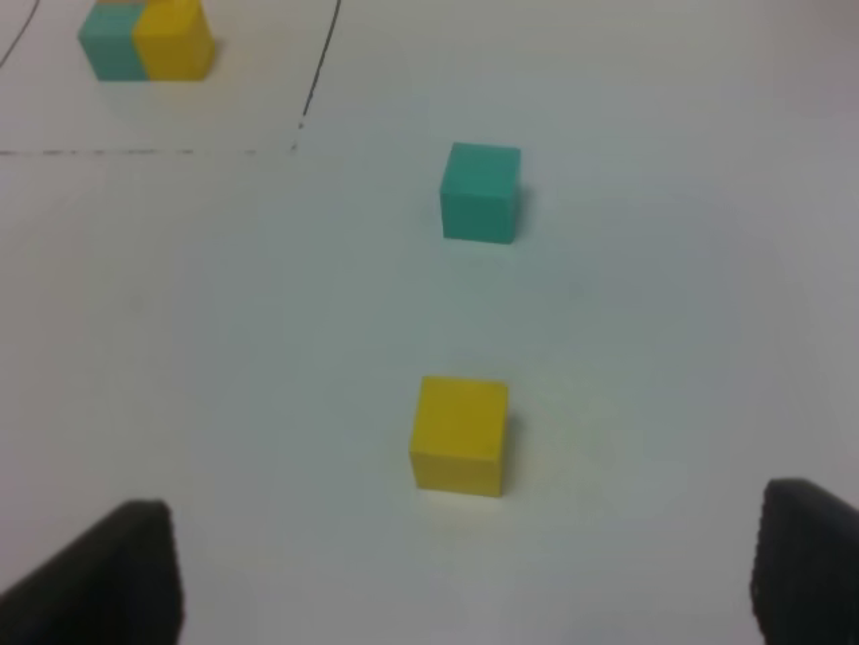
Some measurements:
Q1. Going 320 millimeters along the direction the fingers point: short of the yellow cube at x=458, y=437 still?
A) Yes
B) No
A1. B) No

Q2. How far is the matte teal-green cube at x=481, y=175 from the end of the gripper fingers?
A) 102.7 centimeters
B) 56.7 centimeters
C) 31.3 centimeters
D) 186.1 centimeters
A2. C) 31.3 centimeters

